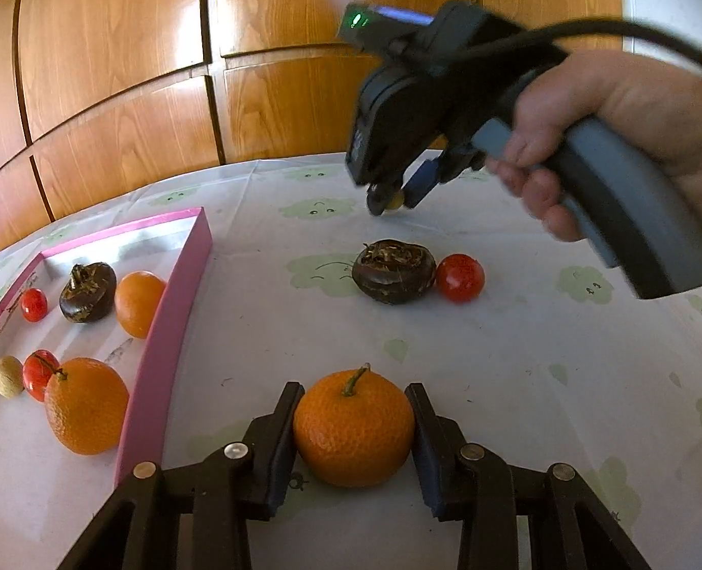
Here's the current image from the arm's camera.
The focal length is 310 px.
[request] Quick one: depth of the pink-walled cardboard tray at (163, 332) in cm? A rough figure will do. Number only.
[reply] 12
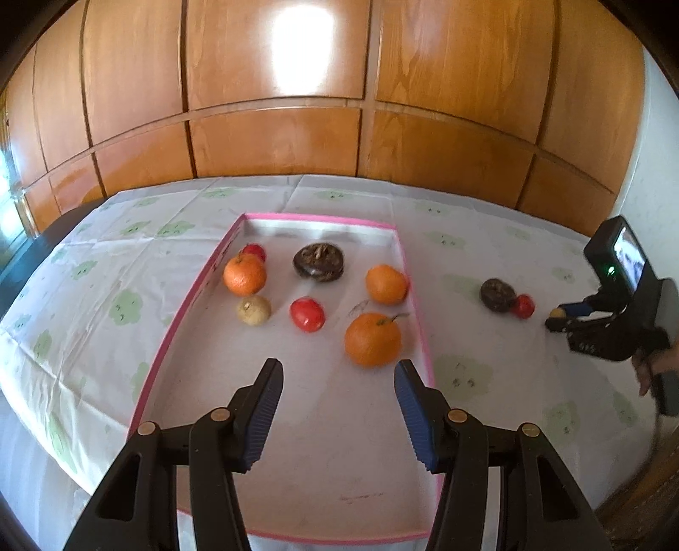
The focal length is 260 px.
[request] Quick one: depth of the orange at (245, 274) in cm? A rough figure will do. Number only.
[reply] 21
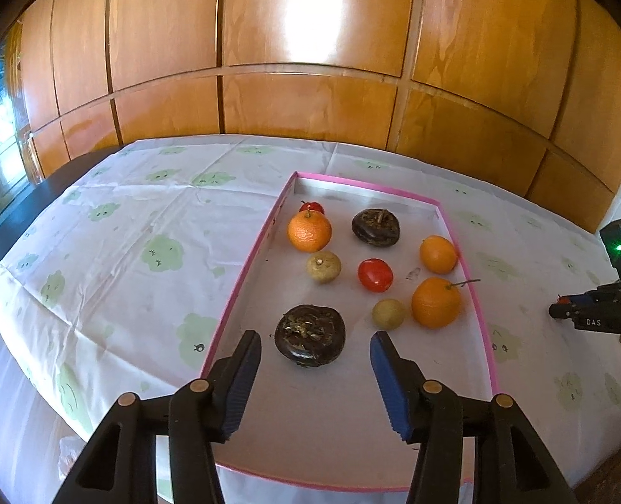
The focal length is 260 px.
[request] Quick one: depth of the point at (482, 365) in cm? A rough figure will do. Number only.
[reply] 14
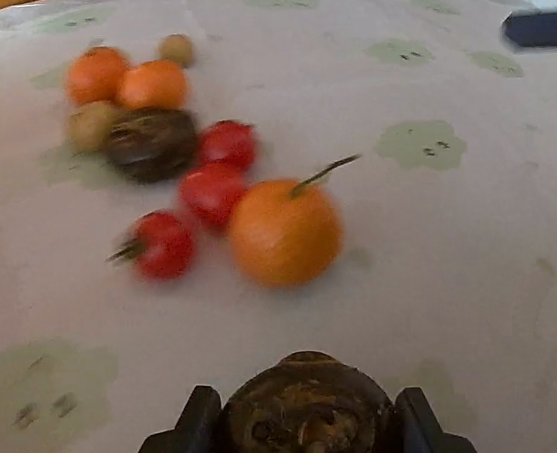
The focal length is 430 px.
[request] Quick one: depth of the point at (369, 8) in cm? A rough figure will do. Number only.
[reply] 37
